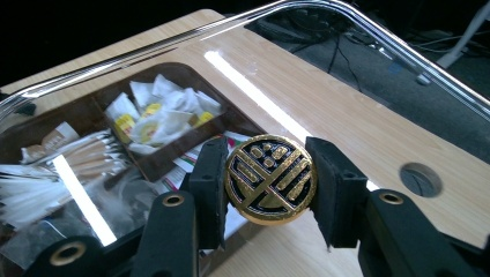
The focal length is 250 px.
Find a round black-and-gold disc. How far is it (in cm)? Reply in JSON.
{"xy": [271, 173], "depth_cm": 9.0}
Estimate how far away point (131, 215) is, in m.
0.226
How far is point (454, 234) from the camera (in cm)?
27.1
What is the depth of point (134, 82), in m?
0.337
